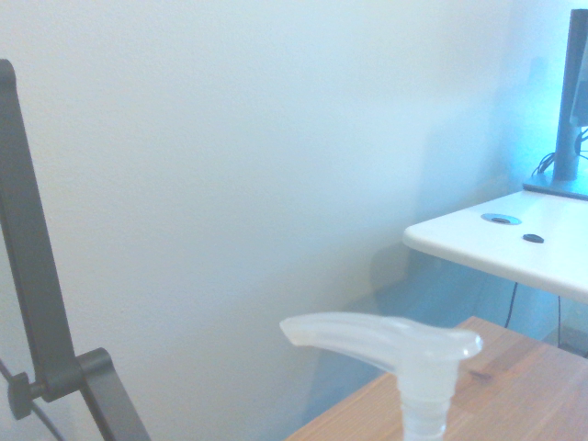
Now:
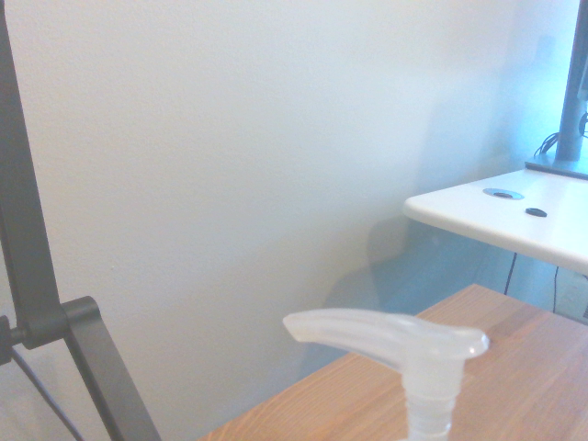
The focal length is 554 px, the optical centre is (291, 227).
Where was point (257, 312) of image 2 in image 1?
[263, 344]
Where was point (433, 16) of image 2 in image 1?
[425, 49]
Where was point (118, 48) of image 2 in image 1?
[124, 103]
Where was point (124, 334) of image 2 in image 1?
[134, 374]
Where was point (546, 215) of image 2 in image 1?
[543, 241]
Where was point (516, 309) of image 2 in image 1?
[514, 341]
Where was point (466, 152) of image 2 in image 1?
[463, 176]
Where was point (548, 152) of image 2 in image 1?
[546, 172]
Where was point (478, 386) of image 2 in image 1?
[477, 425]
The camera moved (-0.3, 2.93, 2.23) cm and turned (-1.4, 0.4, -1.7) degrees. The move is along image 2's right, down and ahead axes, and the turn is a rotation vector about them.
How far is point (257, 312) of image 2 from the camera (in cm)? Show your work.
Same point in image 1: (263, 344)
Lens distortion: small
With the camera's turn undone = (263, 344) rotated by (1.4, -0.4, 1.7) degrees = (256, 329)
Parallax in y = 329 − 312 = 17 px
Pixels from centre = 329 − 227 = 102 px
Depth = (focal length × move down − pixels from centre × move ahead) / parallax = (554 × 2.93 − 102 × 2.23) / 17 = (1623.22 − 227.46) / 17 = 1395.76 / 17 = 82.1 cm
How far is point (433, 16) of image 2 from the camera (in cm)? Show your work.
Same point in image 1: (425, 49)
Lens distortion: small
With the camera's turn undone = (425, 49) rotated by (1.4, -0.4, 1.7) degrees = (427, 38)
Parallax in y = 38 − 16 = 22 px
Pixels from centre = 38 − 227 = -189 px
Depth = (focal length × move down − pixels from centre × move ahead) / parallax = (554 × 2.93 − (-189) × 2.23) / 22 = (1623.22 − (-421.47)) / 22 = 2044.69 / 22 = 92.9 cm
